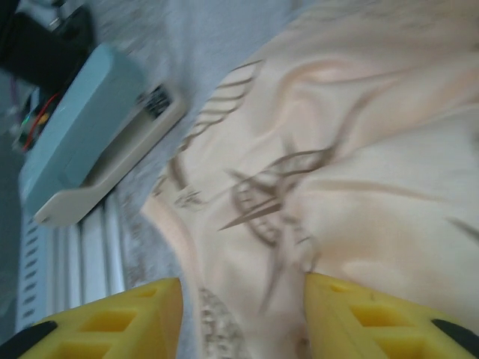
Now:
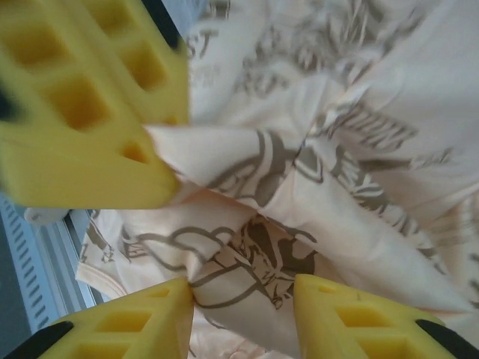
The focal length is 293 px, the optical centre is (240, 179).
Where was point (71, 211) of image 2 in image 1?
[86, 217]
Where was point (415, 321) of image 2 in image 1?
on the gripper
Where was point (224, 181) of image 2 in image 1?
moved
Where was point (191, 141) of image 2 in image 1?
moved
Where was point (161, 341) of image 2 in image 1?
on the gripper
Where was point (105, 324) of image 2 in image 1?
on the gripper
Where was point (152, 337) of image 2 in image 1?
on the gripper
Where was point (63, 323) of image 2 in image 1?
on the gripper
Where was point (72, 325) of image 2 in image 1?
on the gripper
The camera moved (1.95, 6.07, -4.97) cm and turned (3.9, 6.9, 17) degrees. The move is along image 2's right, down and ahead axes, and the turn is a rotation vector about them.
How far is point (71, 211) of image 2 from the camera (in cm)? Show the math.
Same point in image 1: (86, 217)
Lens distortion: small
With the camera's turn undone = (86, 217) rotated by (-3.9, -6.9, -17) degrees = (58, 294)
Parallax in y = 294 - 211 = 83 px
Pixels from centre = 294 - 179 = 115 px
Depth = (focal length * move down - pixels from centre * move ahead) / parallax = (293 * 6.07 - 115 * (-4.97)) / 83 = (1778.51 - (-571.55)) / 83 = 2350.06 / 83 = 28.3 cm
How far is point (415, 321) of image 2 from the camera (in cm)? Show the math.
Same point in image 1: it moves with the camera, so can't triangulate
Estimated depth ~ 6.2 cm
